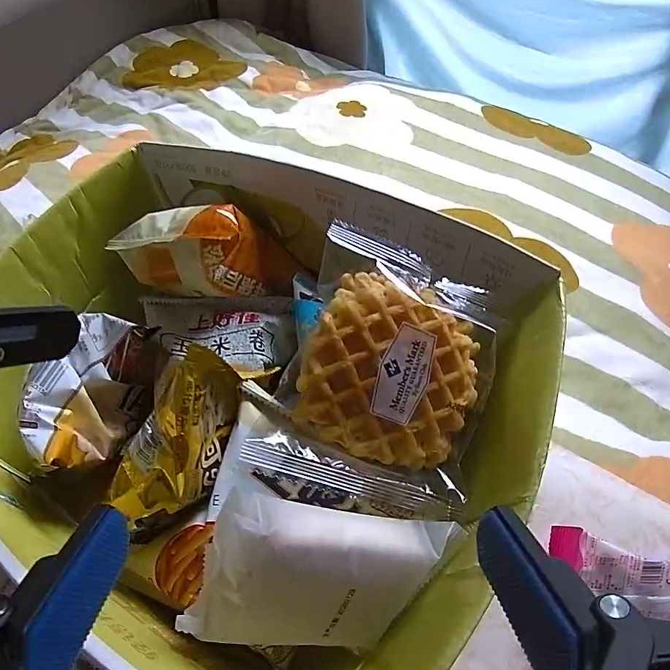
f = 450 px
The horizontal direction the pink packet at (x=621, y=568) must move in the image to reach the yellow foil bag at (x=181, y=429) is left.
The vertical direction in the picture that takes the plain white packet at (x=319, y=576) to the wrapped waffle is up.
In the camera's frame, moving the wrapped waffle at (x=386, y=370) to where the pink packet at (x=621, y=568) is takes 15 cm right, 11 cm down and 1 cm forward.
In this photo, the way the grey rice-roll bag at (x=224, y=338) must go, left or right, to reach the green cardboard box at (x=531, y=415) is right.
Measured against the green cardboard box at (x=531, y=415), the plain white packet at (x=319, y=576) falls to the left in the image.
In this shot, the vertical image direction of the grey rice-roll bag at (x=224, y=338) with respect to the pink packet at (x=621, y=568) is up.
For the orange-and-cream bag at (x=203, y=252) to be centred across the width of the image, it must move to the right.
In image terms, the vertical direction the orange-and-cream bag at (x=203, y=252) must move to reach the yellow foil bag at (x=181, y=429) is down.
